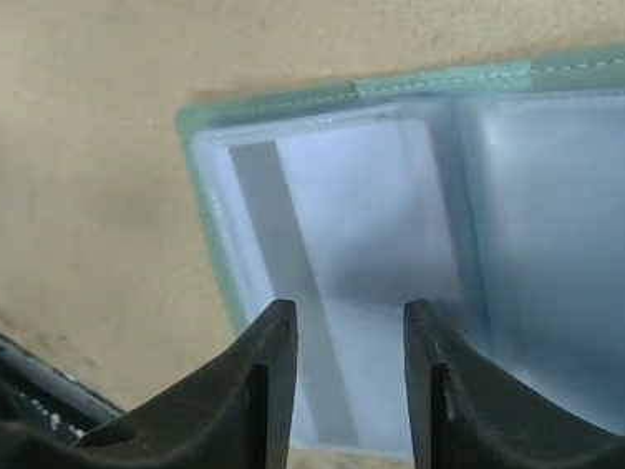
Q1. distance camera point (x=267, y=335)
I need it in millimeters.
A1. 118 mm

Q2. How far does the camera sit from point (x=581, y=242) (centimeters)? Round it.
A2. 12 cm

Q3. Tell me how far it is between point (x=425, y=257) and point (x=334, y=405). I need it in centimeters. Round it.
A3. 5 cm

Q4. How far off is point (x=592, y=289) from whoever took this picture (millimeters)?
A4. 122 mm

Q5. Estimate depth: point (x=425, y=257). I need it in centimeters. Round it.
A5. 14 cm

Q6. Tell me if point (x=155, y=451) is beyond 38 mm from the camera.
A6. Yes

